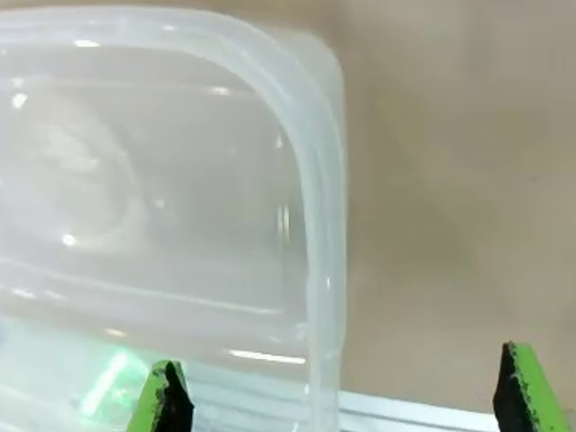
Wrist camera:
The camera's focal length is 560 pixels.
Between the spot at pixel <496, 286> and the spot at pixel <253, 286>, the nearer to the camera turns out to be the spot at pixel <496, 286>.
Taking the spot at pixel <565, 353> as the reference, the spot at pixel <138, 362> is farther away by 9 cm.
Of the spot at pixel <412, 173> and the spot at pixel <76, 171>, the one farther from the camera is the spot at pixel <76, 171>.
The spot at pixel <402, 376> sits 27 cm from the camera.
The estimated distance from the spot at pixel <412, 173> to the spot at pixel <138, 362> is 21 cm.
